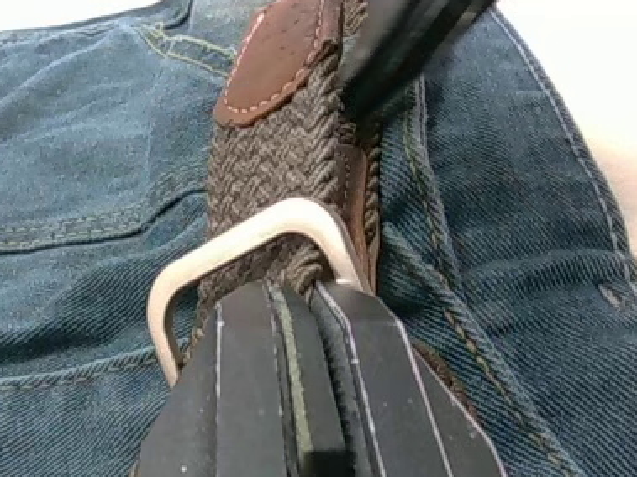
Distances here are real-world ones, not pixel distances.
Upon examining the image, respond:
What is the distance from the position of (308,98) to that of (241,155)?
0.017 m

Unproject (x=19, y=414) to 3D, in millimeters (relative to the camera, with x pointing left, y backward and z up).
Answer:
(71, -147, -42)

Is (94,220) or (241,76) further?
(94,220)

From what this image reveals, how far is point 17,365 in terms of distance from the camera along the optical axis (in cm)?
16.0

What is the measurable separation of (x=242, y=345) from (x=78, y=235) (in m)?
0.157

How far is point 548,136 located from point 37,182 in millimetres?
175

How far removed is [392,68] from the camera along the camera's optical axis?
12.4 cm

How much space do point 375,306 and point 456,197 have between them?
0.320 feet

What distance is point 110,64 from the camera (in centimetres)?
29.7

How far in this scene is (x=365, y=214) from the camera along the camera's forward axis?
0.117 meters

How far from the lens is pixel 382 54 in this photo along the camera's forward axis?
12.4 centimetres

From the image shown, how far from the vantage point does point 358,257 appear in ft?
0.362

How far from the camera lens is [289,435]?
6.2 cm

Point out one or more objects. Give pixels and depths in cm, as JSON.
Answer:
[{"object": "silver buckle", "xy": [249, 254], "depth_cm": 11.2}]

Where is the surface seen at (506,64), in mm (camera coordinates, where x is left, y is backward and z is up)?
(-56, -212, 52)

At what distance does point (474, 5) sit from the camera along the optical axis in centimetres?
11.9

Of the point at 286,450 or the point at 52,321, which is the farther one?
the point at 52,321

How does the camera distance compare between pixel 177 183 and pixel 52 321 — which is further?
pixel 177 183
